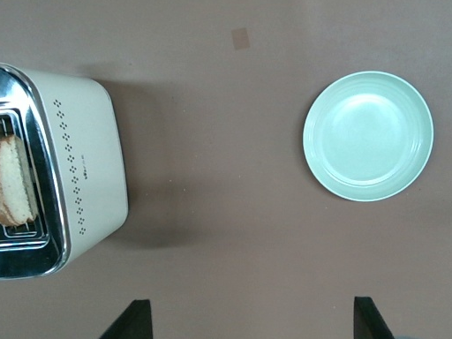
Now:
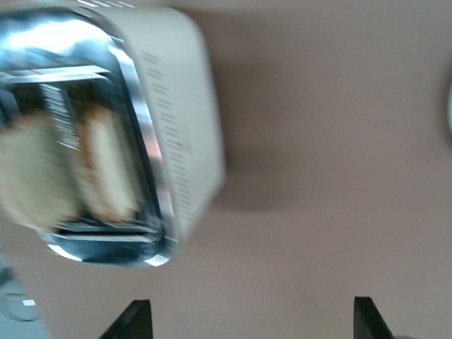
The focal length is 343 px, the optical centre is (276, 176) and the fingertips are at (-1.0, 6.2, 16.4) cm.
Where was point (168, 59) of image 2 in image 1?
[71, 106]
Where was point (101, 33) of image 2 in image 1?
[15, 81]
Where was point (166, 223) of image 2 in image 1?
[55, 231]
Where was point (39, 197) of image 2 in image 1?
out of view
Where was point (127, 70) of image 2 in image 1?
[34, 108]
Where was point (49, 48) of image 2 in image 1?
out of view
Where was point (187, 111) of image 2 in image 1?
[87, 147]
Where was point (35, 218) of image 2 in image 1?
out of view
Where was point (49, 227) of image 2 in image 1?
out of view
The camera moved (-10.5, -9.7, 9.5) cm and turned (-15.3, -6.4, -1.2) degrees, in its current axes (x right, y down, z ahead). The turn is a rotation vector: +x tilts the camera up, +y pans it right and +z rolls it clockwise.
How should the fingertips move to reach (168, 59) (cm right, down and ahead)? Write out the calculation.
In image 1: (71, 106)
Lens distortion: small
Without the rotation = (71, 106) rotated by (15.3, 6.4, 1.2) degrees = (106, 6)
Disparity in x = 106 - 168 = -62 px
Pixels from centre = 106 - 276 = -170 px
Depth = (focal length * move right - pixels from centre * move ahead) / disparity = (343 * (-10.5) - (-170) * 9.5) / (-62) = (-3601.5 - (-1615)) / (-62) = -1986.5 / (-62) = 32.0 cm
Right of the camera = (x - centre x) * depth / focal length = (168 - 276) * 32.0 / 343 = -10.1 cm
Down from the camera = (y - centre y) * depth / focal length = (59 - 176) * 32.0 / 343 = -10.9 cm
From the fingertips = (right, down, depth) - fingertips = (-10.1, -10.9, 32.0) - (-1.0, 6.2, 16.4) = (-9.1, -17.1, 15.6) cm
Would closing now pinch that exact spot? no
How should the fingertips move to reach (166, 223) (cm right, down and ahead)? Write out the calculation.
In image 1: (55, 231)
Lens distortion: small
Without the rotation = (55, 231) rotated by (15.3, 6.4, 1.2) degrees = (107, 134)
Disparity in y = 134 - 223 = -89 px
Pixels from centre = 134 - 176 = -42 px
Depth = (focal length * move down - pixels from centre * move ahead) / disparity = (343 * (-9.7) - (-42) * 9.5) / (-89) = (-3327.1 - (-399)) / (-89) = -2928.1 / (-89) = 32.9 cm
Right of the camera = (x - centre x) * depth / focal length = (166 - 276) * 32.9 / 343 = -10.6 cm
Down from the camera = (y - centre y) * depth / focal length = (223 - 176) * 32.9 / 343 = 4.5 cm
From the fingertips = (right, down, depth) - fingertips = (-10.6, 4.5, 32.9) - (-1.0, 6.2, 16.4) = (-9.6, -1.7, 16.5) cm
Would closing now pinch that exact spot? no
